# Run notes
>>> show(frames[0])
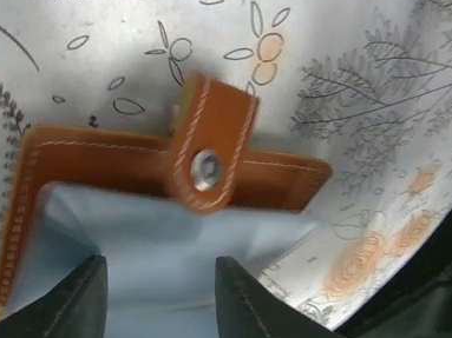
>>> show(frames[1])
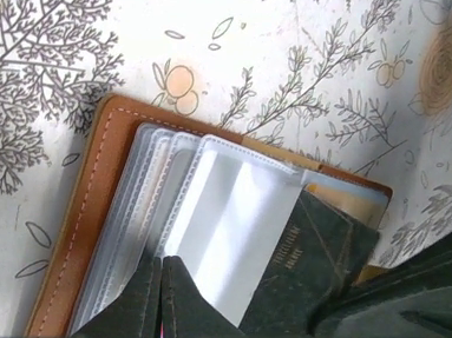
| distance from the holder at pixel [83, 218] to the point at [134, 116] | 3.3 cm |
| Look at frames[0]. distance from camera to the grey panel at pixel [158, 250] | 15.3 cm |
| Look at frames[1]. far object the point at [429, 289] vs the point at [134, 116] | The point at [429, 289] |
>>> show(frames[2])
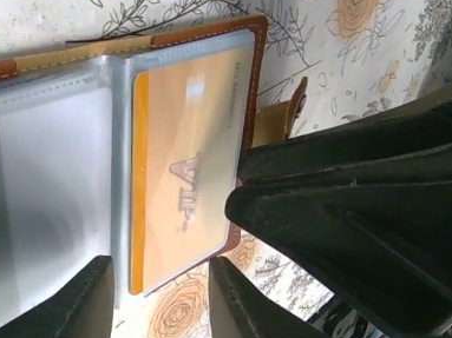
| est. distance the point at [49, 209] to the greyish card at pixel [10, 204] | 1.4 cm |
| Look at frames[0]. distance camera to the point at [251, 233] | 17.0 cm |
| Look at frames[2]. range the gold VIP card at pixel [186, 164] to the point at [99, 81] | 5.0 cm |
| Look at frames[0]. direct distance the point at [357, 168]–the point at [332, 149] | 2.3 cm |
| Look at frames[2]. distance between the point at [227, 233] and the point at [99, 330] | 11.4 cm |
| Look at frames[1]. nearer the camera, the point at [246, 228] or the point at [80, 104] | The point at [80, 104] |
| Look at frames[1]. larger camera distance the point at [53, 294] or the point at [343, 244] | The point at [343, 244] |
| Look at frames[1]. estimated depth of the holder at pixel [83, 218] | 14.4 cm |
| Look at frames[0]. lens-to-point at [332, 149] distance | 20.2 cm |
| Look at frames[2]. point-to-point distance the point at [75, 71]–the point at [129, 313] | 11.3 cm |
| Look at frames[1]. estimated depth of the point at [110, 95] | 13.9 cm |
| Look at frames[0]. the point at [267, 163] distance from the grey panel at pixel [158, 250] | 4.7 cm |
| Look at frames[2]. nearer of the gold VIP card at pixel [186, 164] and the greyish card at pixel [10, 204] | The greyish card |
